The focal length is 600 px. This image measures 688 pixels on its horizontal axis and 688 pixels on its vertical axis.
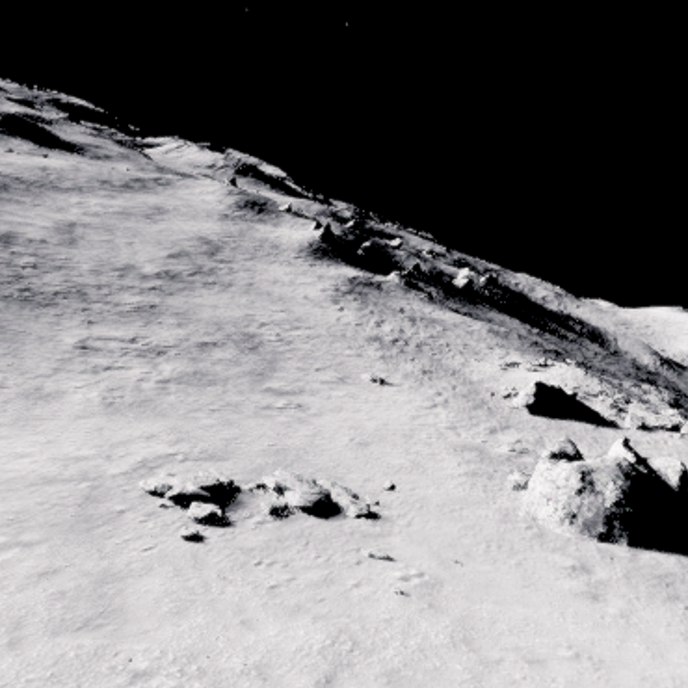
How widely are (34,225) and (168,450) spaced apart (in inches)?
2024

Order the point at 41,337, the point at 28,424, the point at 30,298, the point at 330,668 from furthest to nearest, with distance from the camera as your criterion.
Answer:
the point at 30,298
the point at 41,337
the point at 28,424
the point at 330,668

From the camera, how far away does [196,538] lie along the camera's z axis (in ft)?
49.7

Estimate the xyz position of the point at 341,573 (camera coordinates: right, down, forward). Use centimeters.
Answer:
(-20, 530, 1465)

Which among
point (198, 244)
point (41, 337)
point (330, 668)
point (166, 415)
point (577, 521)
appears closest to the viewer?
point (330, 668)

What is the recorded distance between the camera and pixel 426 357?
174 ft

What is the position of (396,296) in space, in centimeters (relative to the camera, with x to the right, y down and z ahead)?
(654, -661, 8185)

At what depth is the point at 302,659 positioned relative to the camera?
11.1 metres

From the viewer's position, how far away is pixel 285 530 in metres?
16.6

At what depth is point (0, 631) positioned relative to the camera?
33.4 ft

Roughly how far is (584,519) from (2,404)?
21.4 meters

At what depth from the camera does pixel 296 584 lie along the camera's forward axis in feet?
45.0

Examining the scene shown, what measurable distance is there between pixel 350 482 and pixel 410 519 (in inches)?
128

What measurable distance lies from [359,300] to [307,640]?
60.7 m

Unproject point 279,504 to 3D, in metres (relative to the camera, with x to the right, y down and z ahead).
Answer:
(-2.00, 4.64, 17.82)

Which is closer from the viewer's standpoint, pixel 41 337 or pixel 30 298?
pixel 41 337

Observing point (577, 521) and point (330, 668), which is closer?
point (330, 668)

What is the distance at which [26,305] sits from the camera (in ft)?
120

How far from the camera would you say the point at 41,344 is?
31.4 metres

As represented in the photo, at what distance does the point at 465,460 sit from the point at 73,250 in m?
45.7

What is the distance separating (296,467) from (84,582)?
35.3 feet

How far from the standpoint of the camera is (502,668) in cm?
1190

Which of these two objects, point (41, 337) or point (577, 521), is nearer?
point (577, 521)
